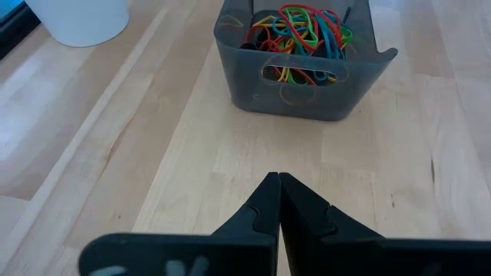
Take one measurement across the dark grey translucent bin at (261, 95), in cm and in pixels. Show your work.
Physical size ≈ 12.4 cm
Opposite edges: (222, 60), (390, 60)
Apparent size = 390 - 222 = 168 px
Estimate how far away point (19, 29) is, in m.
0.311
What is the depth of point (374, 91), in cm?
26.4
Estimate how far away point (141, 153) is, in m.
0.226
